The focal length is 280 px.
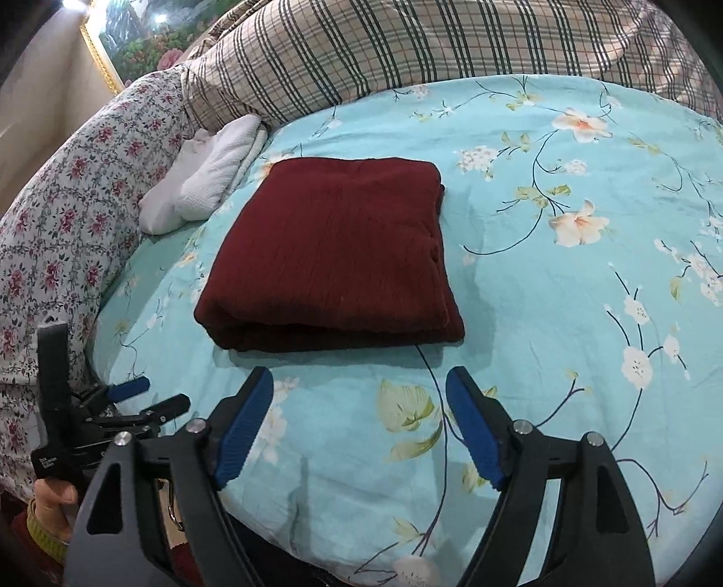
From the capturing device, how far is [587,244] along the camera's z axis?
170 mm

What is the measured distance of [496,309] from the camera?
0.618ft

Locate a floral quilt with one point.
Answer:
(68, 190)

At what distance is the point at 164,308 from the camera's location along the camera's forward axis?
371mm

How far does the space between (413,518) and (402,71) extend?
2.178 ft

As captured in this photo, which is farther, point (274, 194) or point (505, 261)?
point (274, 194)

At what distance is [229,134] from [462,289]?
2.208 feet

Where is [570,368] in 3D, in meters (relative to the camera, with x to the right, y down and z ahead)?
(0.128, 0.042, 0.129)

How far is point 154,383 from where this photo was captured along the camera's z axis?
0.896 ft

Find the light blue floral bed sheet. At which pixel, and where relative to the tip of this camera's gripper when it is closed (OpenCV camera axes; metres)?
(565, 316), offset (0.138, -0.024, 0.021)

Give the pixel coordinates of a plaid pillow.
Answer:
[407, 45]

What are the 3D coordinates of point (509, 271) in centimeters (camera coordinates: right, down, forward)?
(12.2, -2.2, 20.3)

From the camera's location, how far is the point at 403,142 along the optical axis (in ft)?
1.285

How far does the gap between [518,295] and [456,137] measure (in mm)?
299

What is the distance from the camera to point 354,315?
0.179m

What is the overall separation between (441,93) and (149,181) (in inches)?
29.58

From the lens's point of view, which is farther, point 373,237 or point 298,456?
point 373,237

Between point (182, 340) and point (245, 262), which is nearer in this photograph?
point (245, 262)

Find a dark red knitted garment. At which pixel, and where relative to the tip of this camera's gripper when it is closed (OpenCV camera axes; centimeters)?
[335, 258], offset (-1.8, -6.6, 7.1)

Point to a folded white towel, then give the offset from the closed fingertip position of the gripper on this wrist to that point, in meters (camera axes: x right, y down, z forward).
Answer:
[213, 176], offset (-0.319, -0.302, 0.377)

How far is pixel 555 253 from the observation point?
0.186 m

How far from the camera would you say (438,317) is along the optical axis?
0.539 feet
